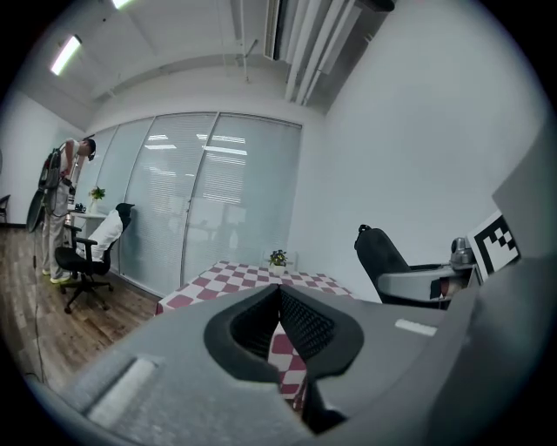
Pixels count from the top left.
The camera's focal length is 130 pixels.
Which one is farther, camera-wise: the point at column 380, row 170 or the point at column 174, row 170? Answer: Farther: the point at column 174, row 170
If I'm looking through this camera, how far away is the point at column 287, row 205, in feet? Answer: 4.6 ft, roughly.
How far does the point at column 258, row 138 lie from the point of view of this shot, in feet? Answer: Around 4.5 ft.
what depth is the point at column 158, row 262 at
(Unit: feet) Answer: Maybe 3.9 ft.
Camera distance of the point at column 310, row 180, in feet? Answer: Depth: 4.6 ft.
